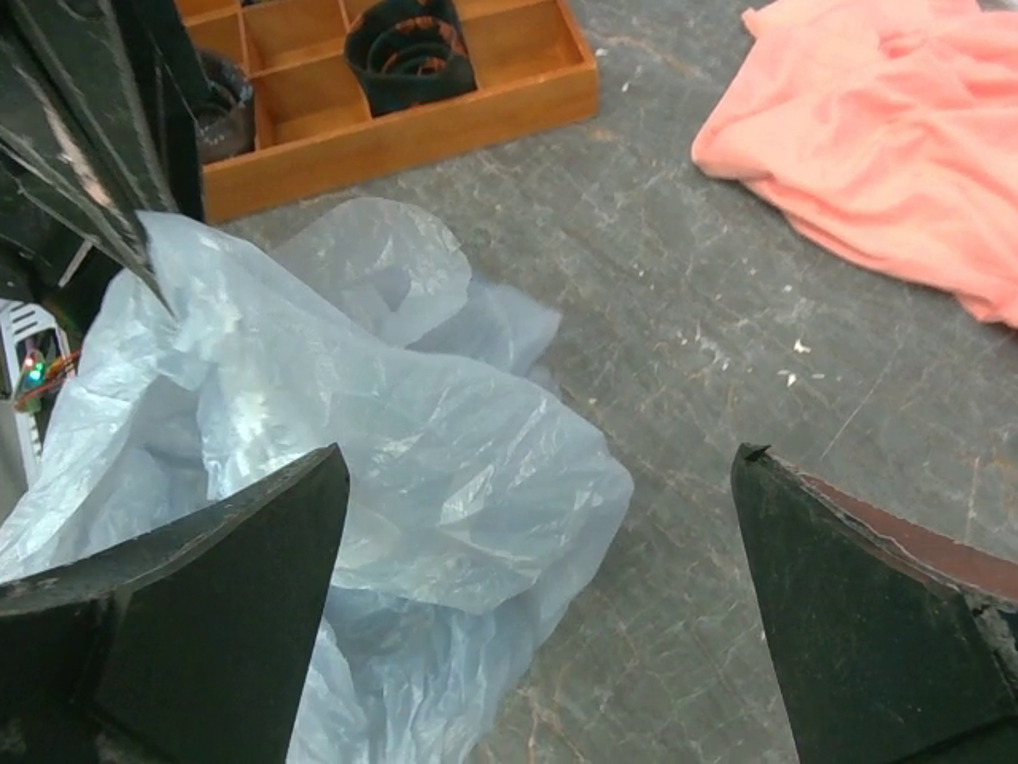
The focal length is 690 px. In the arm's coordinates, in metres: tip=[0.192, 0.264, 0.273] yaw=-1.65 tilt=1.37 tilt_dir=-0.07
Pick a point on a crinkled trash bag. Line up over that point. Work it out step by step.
Crinkled trash bag: at (358, 349)
Where the gripper would land: (569, 631)
Error right in the image: about -0.041 m
Error up in the image: about 0.025 m
Image right, in the arm's axes = (cos(yaw), sin(yaw)) = (cos(-1.65), sin(-1.65)) = (-0.079, -0.997)
Image up, in the arm's axes = (-sin(yaw), cos(yaw)) = (0.997, -0.079)
Move = error right * image right + error up * image up = -0.041 * (-0.079, -0.997) + 0.025 * (0.997, -0.079) = (0.028, 0.039) m
New position = tip + move = (0.192, 0.264) + (0.028, 0.039) = (0.220, 0.303) m
Distance to move = sqrt(0.028^2 + 0.039^2) = 0.048 m
Lined up to begin with (within 0.02 m)? 0.048 >= 0.02, so no
